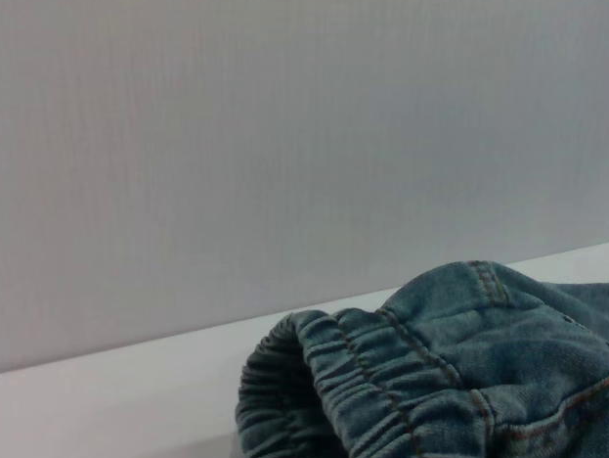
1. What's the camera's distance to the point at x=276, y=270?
0.383m.
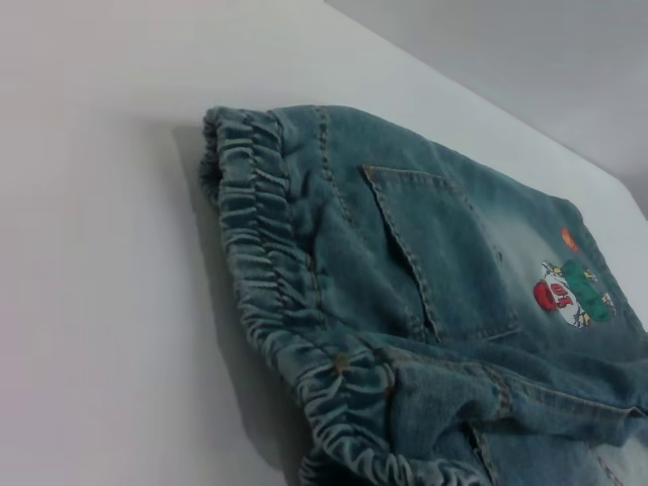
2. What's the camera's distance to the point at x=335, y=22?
0.521m.
